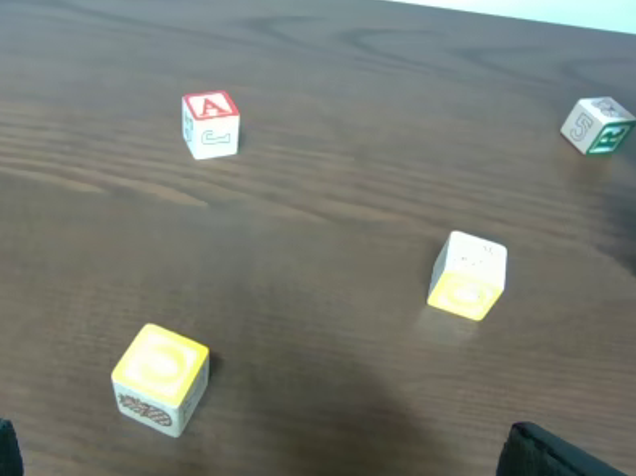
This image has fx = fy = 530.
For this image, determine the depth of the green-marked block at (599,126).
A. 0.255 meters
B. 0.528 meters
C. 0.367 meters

C

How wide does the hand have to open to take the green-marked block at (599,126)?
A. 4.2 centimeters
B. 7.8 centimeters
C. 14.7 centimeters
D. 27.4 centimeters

A

